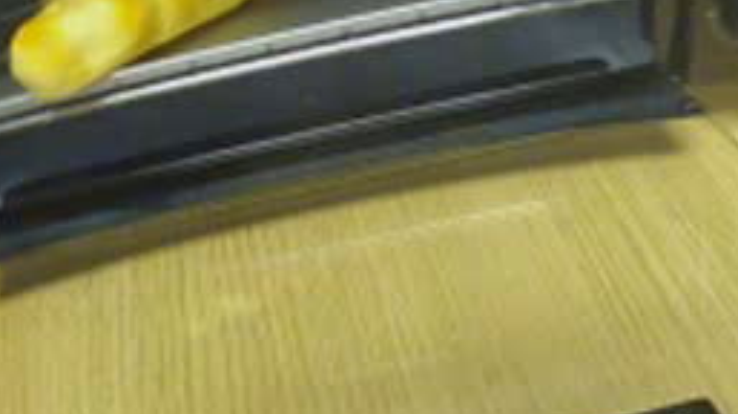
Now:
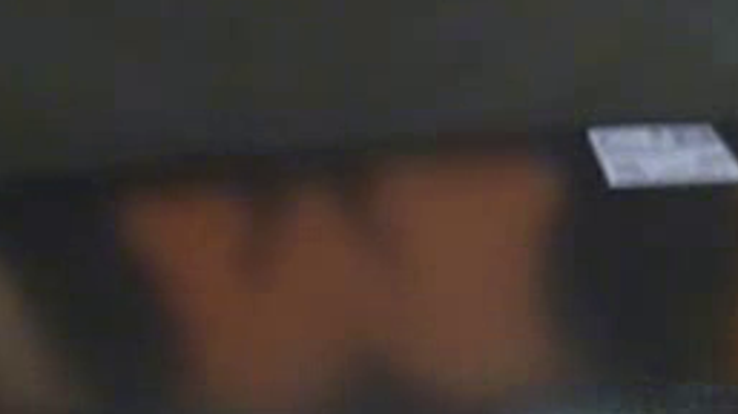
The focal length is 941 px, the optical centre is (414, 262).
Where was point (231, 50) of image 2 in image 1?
out of view
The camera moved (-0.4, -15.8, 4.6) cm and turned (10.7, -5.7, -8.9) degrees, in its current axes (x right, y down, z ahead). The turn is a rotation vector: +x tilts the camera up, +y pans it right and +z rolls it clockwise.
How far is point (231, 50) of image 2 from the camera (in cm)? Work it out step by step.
In image 1: out of view, so can't triangulate
Estimated depth ~ 62.0 cm
